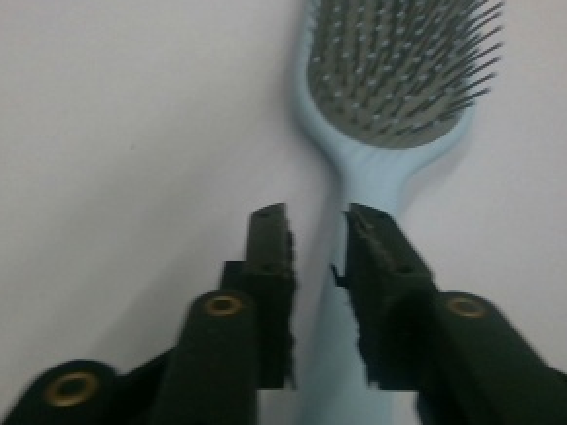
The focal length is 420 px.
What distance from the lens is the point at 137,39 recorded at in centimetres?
18.8

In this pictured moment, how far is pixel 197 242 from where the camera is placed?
6.36 inches

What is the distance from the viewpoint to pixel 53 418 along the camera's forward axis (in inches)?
2.05

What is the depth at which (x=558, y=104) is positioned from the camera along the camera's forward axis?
0.603 ft

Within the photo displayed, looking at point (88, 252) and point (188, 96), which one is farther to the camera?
point (188, 96)

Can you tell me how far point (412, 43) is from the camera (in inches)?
6.29

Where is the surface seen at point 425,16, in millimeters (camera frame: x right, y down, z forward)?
(55, -76, 164)

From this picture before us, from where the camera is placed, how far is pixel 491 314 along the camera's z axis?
0.223ft

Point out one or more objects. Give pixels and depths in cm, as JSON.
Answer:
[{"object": "blue handle", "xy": [340, 369], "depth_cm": 11.2}]

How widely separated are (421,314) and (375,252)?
0.048 feet

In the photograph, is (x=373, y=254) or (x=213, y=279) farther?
(x=213, y=279)

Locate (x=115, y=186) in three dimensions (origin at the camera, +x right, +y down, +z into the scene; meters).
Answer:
(-0.067, -0.010, 0.167)

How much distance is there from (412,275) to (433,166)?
0.111 m

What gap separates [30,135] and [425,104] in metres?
0.158

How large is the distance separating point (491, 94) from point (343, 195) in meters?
0.092

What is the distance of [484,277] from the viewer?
160 millimetres

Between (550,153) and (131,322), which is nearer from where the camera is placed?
(131,322)

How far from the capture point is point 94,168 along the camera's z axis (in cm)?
16.9
